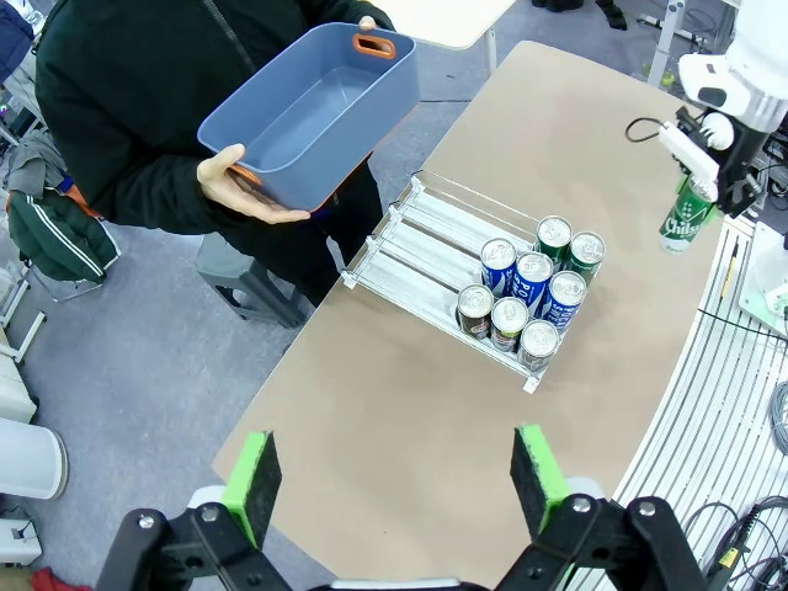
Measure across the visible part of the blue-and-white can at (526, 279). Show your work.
Actual size: about 4.8 cm
Edge pixels: (514, 274), (546, 288)
Size in the image = sqrt((546 - 514)^2 + (288 - 274)^2) = 35 px
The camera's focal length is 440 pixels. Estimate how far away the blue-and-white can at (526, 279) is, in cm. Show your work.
Depth = focal length * actual size / size in the image = 440 * 4.8 / 35 = 60.3 cm
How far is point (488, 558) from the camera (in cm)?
58.6
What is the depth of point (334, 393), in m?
0.727
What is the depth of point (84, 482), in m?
1.659
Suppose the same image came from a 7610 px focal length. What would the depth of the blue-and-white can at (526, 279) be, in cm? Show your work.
Depth = focal length * actual size / size in the image = 7610 * 4.8 / 35 = 1043.7 cm
